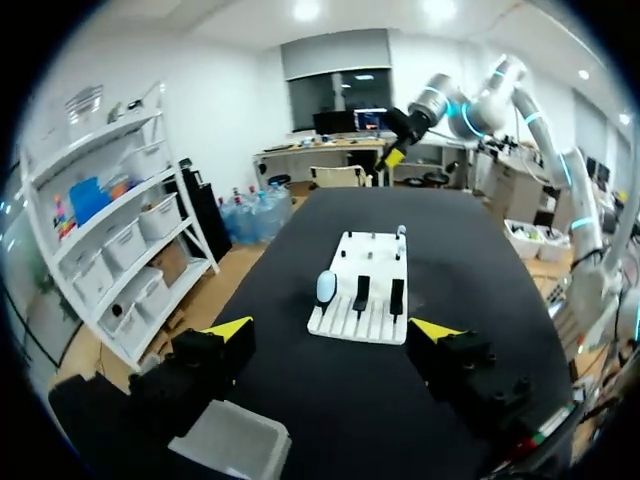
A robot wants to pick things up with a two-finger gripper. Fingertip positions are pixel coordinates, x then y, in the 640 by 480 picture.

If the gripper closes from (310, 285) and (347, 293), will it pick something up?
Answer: Yes

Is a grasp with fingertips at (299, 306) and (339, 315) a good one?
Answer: No

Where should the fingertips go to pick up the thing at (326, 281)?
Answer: [[314, 290], [339, 294]]

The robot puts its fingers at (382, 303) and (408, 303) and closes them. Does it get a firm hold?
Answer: Yes

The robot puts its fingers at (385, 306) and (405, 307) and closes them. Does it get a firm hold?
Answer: Yes

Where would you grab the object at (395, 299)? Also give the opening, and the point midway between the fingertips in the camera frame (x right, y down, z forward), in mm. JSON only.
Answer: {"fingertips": [[383, 304], [408, 305]], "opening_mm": 42, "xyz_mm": [109, 100, 324]}

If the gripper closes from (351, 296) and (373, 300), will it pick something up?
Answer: Yes

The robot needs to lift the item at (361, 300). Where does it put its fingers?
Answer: [[349, 302], [373, 304]]

